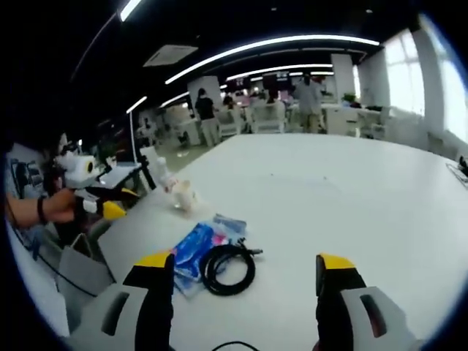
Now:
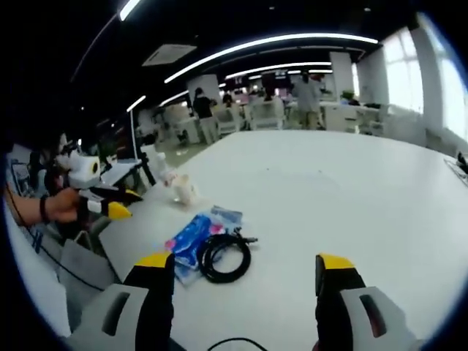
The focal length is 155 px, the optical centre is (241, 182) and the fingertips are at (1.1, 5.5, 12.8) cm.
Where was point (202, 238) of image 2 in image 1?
[204, 248]
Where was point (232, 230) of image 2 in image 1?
[236, 241]
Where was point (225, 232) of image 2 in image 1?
[228, 243]
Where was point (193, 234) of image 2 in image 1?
[195, 244]
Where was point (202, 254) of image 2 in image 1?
[204, 266]
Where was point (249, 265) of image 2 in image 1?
[253, 278]
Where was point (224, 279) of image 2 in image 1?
[227, 292]
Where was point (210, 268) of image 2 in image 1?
[213, 280]
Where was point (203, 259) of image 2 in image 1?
[206, 270]
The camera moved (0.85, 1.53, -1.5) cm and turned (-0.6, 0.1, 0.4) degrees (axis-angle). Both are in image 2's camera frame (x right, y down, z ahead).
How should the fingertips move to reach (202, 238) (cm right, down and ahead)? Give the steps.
Match in image 1: (204, 248)
Lens distortion: small
Corrected for the turn = (204, 248) rotated by (0.6, -0.1, -0.4) degrees = (204, 246)
Shift in y = 246 − 238 = 8 px, too small to triangulate
Depth by eye ≈ 32.4 cm
Right of the camera ≈ -8.7 cm
Down from the camera ≈ 12.3 cm
From the fingertips = (right, down, depth) − fingertips = (-8.7, 12.3, 32.4) − (1.1, 5.5, 12.8) = (-9.8, 6.8, 19.6) cm
Would closing now pinch that exact spot? no
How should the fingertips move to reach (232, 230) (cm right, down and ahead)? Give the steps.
Match in image 1: (236, 241)
Lens distortion: small
Corrected for the turn = (236, 241) rotated by (0.6, -0.1, -0.4) degrees = (236, 239)
Shift in y = 239 − 230 = 9 px, too small to triangulate
Depth by eye ≈ 35.1 cm
Right of the camera ≈ -1.9 cm
Down from the camera ≈ 11.2 cm
From the fingertips = (right, down, depth) − fingertips = (-1.9, 11.2, 35.1) − (1.1, 5.5, 12.8) = (-3.0, 5.7, 22.3) cm
Would closing now pinch that exact spot? no
